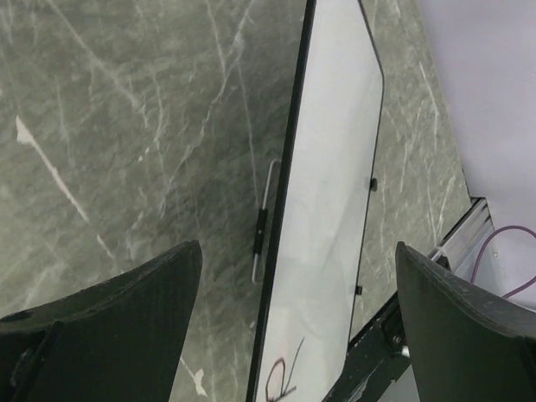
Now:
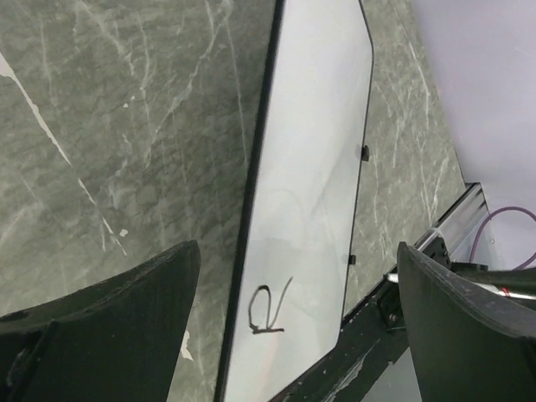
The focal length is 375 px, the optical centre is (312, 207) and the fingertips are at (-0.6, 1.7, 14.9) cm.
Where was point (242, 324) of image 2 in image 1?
[260, 400]
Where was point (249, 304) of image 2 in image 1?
[267, 380]
